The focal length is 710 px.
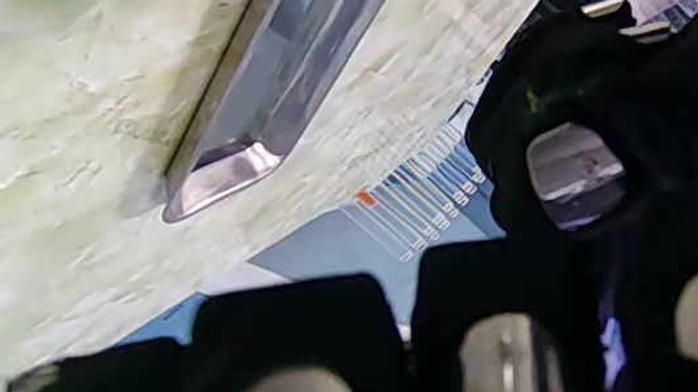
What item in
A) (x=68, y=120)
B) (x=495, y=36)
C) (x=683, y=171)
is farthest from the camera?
(x=495, y=36)

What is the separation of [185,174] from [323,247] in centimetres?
44.2

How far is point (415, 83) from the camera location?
0.759m

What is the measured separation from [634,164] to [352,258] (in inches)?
31.02

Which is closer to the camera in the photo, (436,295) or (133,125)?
(436,295)

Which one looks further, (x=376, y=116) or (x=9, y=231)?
(x=376, y=116)

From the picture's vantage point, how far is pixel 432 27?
2.144ft

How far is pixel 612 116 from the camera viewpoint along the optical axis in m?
0.102

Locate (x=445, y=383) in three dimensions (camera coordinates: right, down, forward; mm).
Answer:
(12, 23, 86)

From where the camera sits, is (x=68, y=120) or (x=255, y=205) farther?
(x=255, y=205)

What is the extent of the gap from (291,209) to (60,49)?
0.465m

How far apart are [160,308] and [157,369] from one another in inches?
23.48

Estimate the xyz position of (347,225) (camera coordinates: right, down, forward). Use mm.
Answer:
(3, 38, 924)

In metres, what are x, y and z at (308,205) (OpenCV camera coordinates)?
(-0.039, 0.011, 0.807)

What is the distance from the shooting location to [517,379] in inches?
3.24

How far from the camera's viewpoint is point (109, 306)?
576 mm

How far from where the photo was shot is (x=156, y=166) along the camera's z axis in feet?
1.490

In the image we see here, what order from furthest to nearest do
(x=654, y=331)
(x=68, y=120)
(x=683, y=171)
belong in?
(x=68, y=120)
(x=683, y=171)
(x=654, y=331)

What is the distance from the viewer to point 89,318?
1.830 ft

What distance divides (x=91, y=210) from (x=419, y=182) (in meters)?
0.673

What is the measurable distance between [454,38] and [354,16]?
0.304 metres

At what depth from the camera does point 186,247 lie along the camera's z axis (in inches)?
23.87

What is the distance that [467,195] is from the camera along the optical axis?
1104mm
